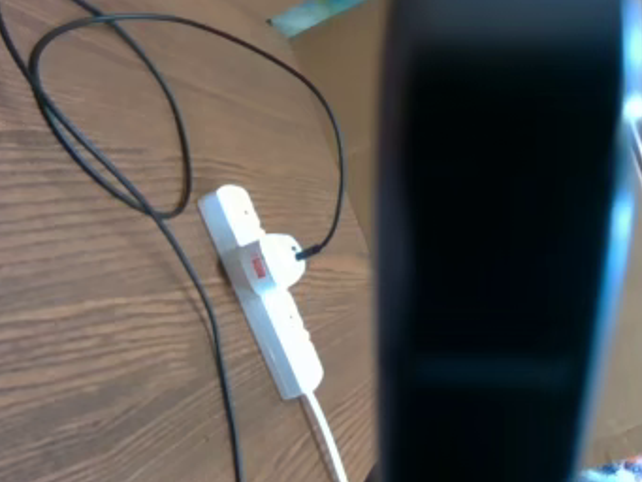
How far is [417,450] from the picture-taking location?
51 mm

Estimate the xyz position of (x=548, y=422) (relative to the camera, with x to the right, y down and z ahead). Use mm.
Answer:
(19, 15, 48)

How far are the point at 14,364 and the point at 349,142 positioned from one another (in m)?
0.722

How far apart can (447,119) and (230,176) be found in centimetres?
62.6

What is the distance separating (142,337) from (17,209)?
113 mm

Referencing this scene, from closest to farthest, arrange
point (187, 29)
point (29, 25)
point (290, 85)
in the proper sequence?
point (29, 25)
point (187, 29)
point (290, 85)

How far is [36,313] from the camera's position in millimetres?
377

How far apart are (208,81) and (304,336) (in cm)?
29.9

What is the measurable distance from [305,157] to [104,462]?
58.3 centimetres

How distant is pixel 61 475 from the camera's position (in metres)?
0.345

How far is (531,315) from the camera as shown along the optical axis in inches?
1.77

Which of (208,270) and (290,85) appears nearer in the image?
(208,270)

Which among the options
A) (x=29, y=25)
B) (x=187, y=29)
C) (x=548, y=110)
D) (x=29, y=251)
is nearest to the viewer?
(x=548, y=110)

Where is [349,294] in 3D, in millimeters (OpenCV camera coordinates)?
(40, 73, 825)

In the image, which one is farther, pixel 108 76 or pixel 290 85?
pixel 290 85

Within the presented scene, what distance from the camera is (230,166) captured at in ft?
2.192

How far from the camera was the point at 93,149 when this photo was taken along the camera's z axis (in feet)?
1.562

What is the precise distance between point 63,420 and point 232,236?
24.3 cm

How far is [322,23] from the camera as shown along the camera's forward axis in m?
1.012

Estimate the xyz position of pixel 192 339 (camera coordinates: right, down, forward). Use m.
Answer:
(-0.097, 0.078, 0.494)

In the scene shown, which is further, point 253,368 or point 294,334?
point 294,334

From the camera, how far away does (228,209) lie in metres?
0.575

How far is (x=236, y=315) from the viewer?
562mm
